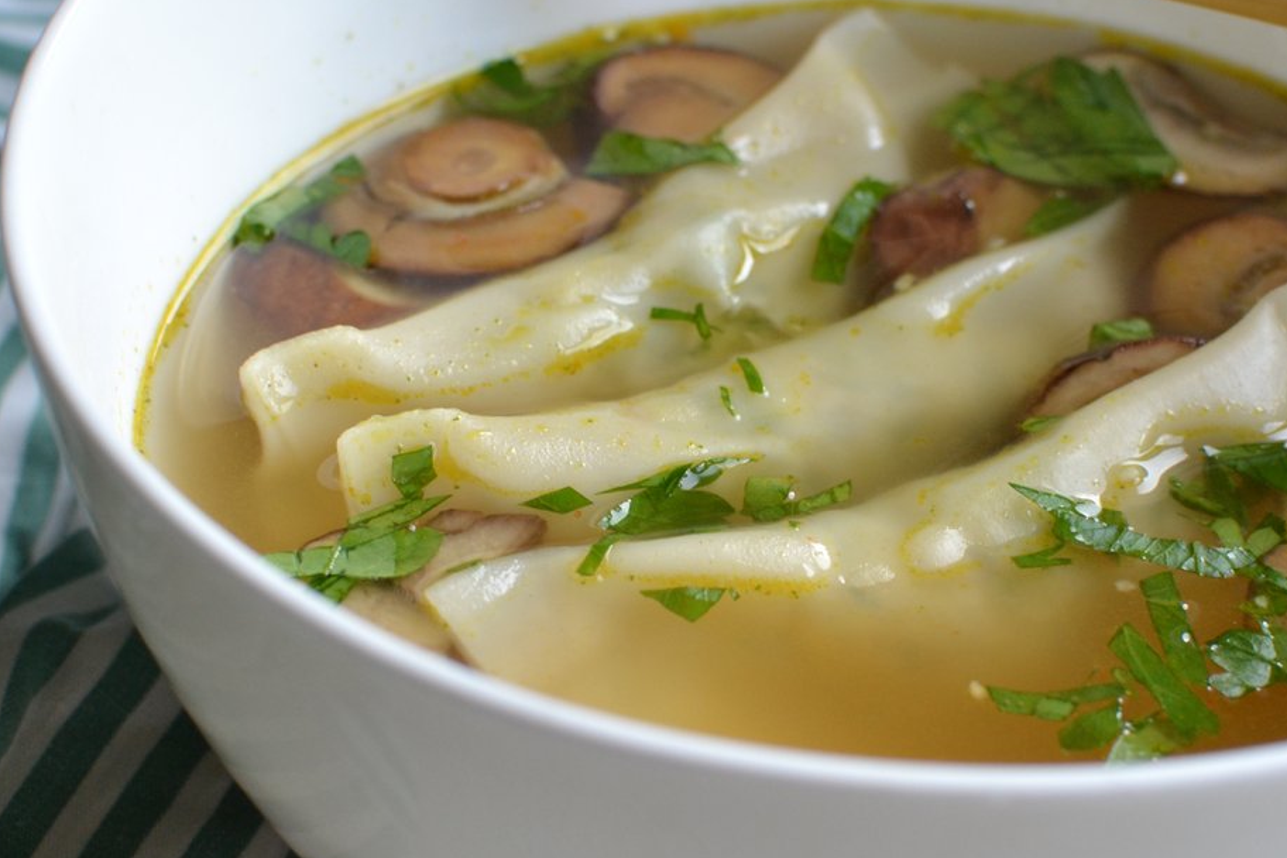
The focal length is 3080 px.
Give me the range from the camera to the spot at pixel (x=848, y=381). Depth: 29.8 cm.
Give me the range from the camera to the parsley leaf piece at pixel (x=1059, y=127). Depth: 32.8 cm.
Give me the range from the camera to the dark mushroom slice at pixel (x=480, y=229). Depth: 31.6 cm.
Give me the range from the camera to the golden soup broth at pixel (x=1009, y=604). Depth: 27.4 cm.
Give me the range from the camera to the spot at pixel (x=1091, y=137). Depth: 32.6 cm.
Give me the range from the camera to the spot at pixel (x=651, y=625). Depth: 27.3 cm.
